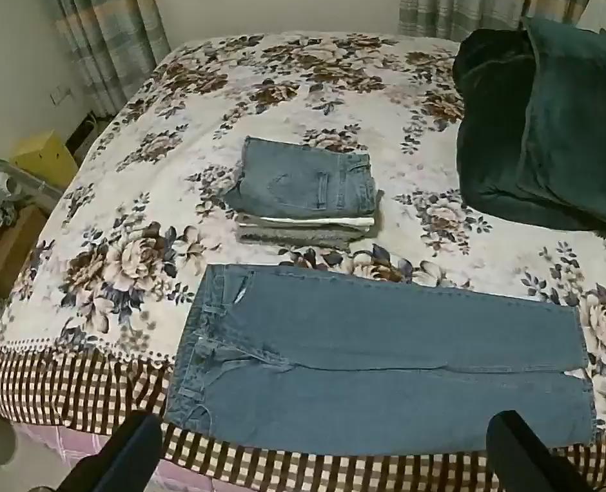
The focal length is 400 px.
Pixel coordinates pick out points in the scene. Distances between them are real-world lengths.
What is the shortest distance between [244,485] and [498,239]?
0.790 metres

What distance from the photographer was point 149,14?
1.808 metres

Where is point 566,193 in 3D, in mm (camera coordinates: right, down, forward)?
(621, -143, 787)

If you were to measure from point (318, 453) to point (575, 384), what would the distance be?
21.55 inches

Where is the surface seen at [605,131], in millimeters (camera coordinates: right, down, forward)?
(749, -318, 751)

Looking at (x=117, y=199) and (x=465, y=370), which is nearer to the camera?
(x=465, y=370)

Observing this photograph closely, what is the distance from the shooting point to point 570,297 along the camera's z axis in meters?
0.772

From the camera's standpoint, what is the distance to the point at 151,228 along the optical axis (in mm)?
976

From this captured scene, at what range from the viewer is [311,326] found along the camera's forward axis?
2.549 feet

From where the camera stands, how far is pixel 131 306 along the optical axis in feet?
2.759

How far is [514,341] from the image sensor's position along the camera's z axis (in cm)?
71.7

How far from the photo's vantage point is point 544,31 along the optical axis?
2.934 ft

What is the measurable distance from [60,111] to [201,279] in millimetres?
2006

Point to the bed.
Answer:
(319, 478)

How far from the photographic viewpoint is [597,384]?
63.5cm

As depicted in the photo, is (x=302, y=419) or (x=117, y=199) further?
(x=117, y=199)

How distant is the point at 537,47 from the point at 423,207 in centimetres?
61.8

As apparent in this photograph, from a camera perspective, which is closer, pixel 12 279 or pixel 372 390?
pixel 372 390
